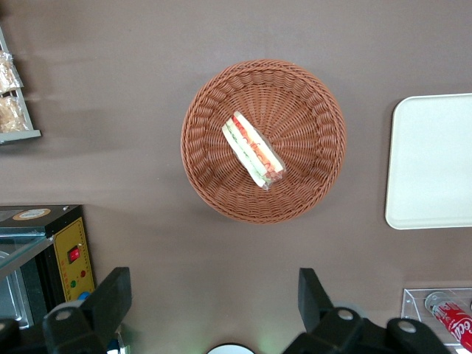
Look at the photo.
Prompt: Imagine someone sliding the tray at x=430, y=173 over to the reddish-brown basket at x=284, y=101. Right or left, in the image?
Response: left

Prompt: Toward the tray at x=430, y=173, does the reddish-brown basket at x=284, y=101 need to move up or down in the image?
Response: down

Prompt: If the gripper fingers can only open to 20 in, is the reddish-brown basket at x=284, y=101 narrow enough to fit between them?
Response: yep

